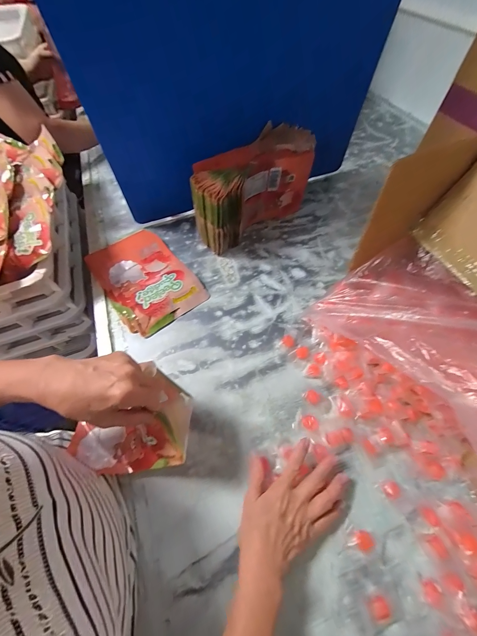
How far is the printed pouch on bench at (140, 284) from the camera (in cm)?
57.2
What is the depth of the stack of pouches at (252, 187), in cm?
60.1
